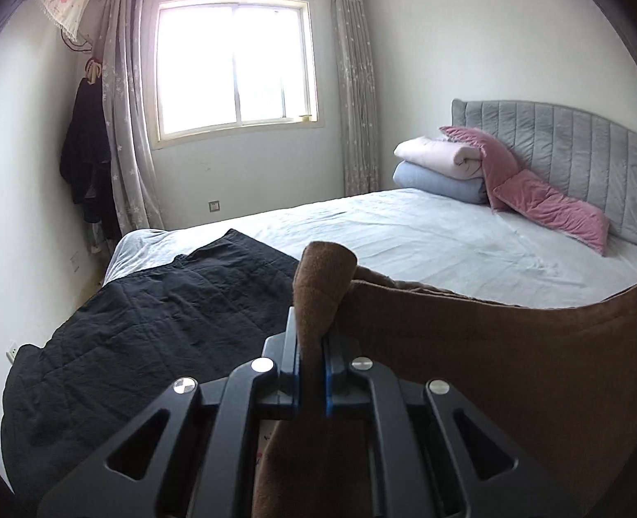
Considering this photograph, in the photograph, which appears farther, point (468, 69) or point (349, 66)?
point (349, 66)

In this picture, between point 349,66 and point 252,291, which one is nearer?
point 252,291

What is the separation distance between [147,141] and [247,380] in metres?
1.92

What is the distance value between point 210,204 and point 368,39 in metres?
2.13

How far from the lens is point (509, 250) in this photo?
634 mm

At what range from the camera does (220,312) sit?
0.30 metres

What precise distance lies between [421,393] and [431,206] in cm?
114.9

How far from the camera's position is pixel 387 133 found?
6.744 feet

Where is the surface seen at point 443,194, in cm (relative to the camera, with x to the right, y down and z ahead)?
(67.0, -33.9, 120.3)

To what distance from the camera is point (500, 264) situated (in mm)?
570

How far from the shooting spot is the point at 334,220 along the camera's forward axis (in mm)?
946

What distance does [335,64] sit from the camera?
178.8cm

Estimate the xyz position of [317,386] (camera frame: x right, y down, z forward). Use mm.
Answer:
(0, 45, 81)

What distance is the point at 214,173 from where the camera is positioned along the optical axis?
1.73 m

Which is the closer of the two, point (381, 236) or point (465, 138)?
point (381, 236)

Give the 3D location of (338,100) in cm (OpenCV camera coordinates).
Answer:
(18.3, -140.5, 193.6)

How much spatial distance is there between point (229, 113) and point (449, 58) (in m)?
1.78

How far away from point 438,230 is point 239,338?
2.476 feet

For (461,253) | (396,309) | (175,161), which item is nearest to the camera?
(396,309)

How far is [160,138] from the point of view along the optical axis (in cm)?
143.8

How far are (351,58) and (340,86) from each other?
0.29m

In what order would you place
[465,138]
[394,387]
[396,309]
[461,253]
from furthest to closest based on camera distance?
[465,138]
[461,253]
[396,309]
[394,387]

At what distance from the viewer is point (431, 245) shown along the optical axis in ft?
2.31
